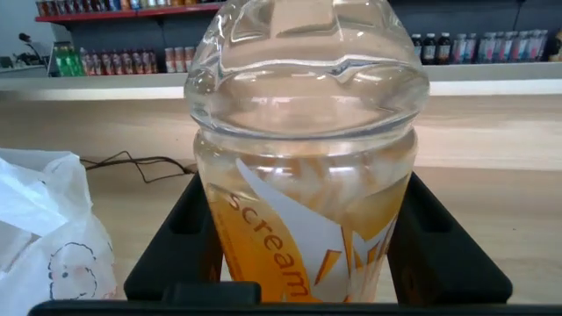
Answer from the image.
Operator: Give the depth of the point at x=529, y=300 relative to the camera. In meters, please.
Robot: 0.271 m
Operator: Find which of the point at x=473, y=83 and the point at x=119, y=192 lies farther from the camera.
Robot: the point at x=119, y=192
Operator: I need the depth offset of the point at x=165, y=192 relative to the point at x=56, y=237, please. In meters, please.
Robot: 0.208 m
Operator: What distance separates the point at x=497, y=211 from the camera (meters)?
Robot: 0.382 m
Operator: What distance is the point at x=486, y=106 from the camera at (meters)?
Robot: 0.430 m
